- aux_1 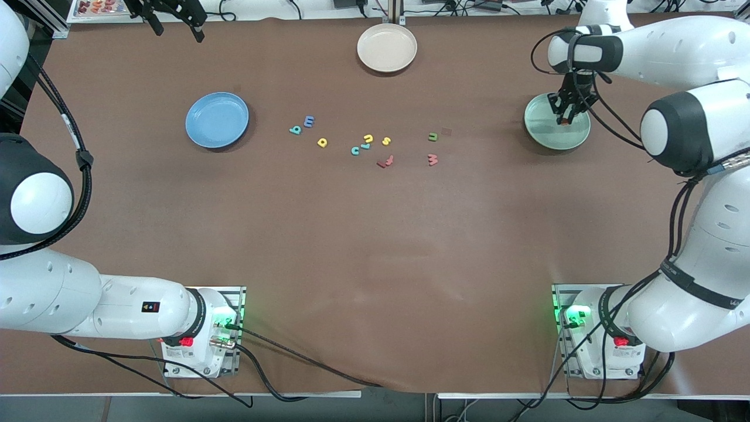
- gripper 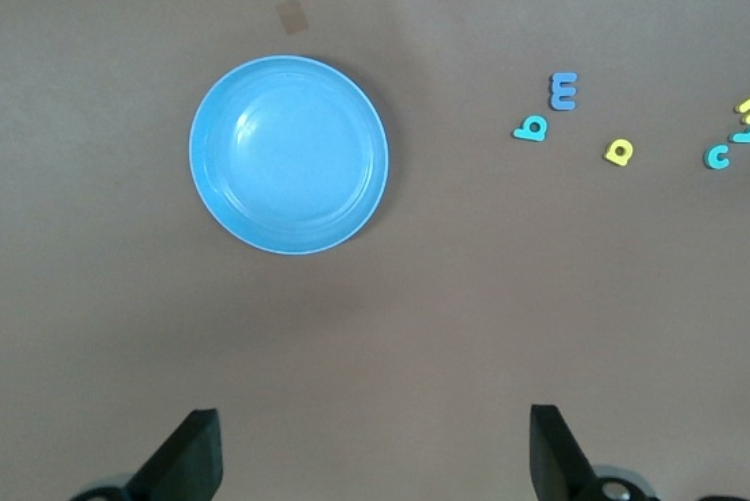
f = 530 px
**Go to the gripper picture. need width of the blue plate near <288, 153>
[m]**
0.197 metres

